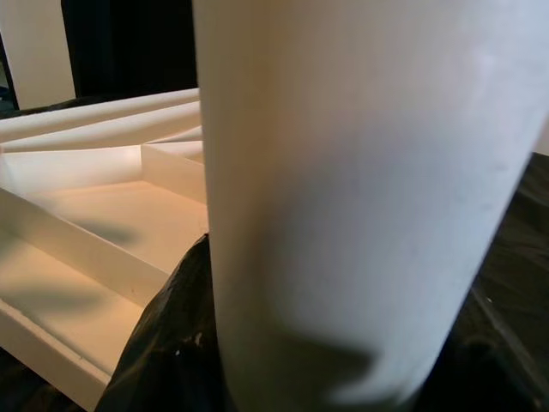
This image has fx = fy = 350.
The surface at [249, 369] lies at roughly 5.9 centimetres from the camera.
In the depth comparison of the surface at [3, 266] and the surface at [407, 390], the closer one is the surface at [407, 390].
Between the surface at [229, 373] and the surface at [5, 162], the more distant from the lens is the surface at [5, 162].
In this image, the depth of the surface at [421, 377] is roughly 5.8 centimetres.
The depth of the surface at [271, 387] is 5.8 centimetres.
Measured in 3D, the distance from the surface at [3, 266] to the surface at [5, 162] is 8.7 centimetres.
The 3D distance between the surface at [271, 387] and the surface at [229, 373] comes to 0.8 centimetres.
